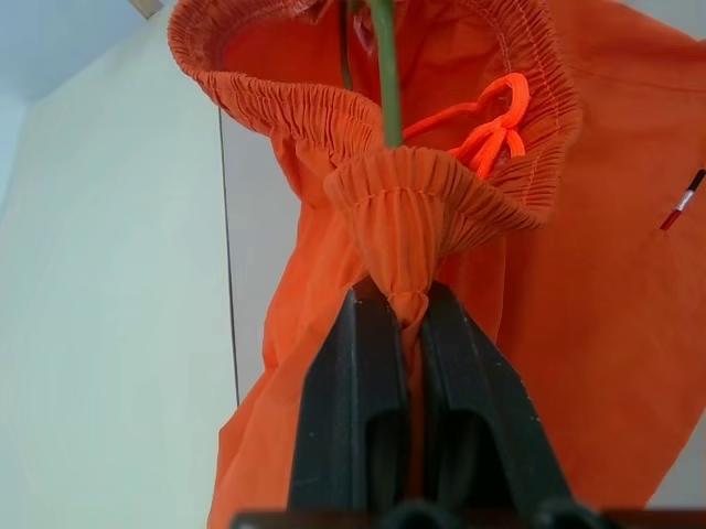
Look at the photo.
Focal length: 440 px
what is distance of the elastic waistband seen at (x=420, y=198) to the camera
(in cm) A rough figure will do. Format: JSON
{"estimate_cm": 8}
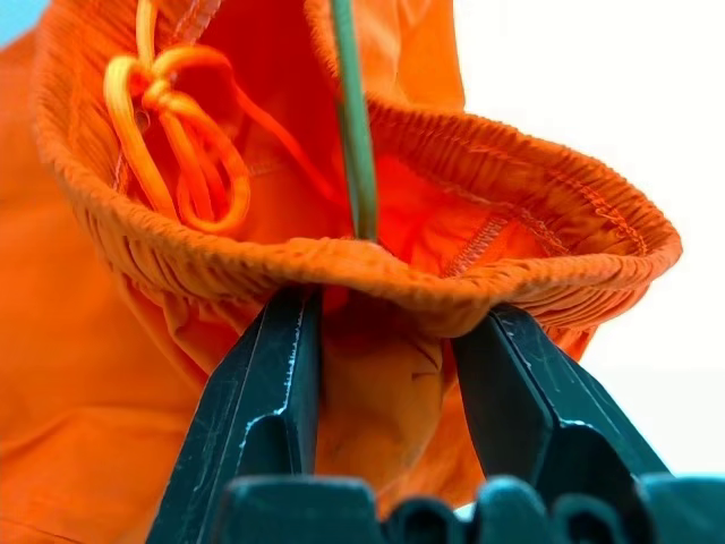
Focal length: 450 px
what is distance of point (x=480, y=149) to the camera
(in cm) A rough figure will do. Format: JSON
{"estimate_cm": 10}
